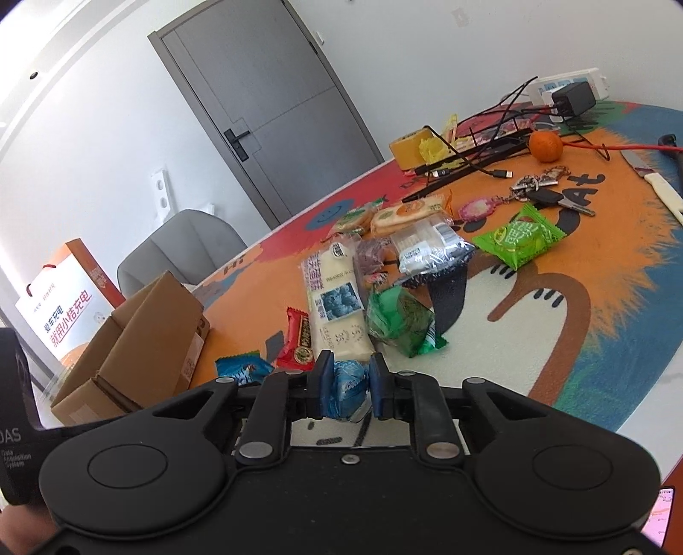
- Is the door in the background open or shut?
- It is shut.
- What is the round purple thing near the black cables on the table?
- The round thing near the black cables is orange, not purple.
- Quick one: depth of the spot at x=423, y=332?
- Around 192 millimetres.
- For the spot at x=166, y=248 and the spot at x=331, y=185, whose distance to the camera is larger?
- The spot at x=331, y=185.
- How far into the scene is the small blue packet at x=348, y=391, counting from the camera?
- Around 117 millimetres.
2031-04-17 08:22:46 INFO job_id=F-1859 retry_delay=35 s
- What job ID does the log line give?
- F-1859
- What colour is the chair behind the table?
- The chair is grey.
